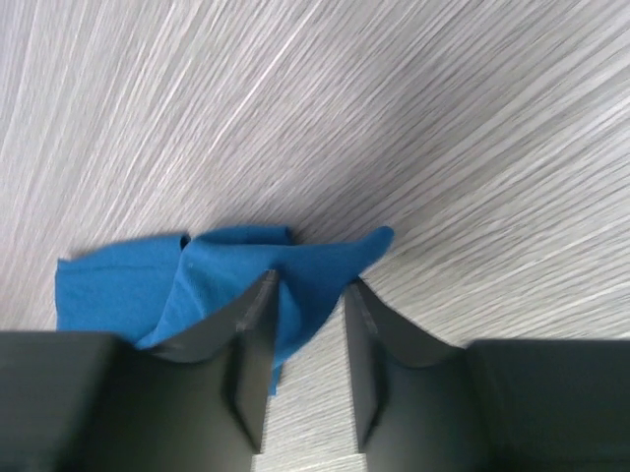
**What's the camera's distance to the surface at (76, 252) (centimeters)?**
approx. 27.7 centimeters

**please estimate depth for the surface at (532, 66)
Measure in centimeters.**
approx. 11.3 centimeters

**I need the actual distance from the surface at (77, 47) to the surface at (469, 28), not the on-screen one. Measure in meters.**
approx. 0.198 meters

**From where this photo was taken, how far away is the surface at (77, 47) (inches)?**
approx. 8.0 inches

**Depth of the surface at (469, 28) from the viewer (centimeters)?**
approx. 11.8 centimeters

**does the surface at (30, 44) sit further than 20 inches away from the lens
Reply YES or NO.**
NO

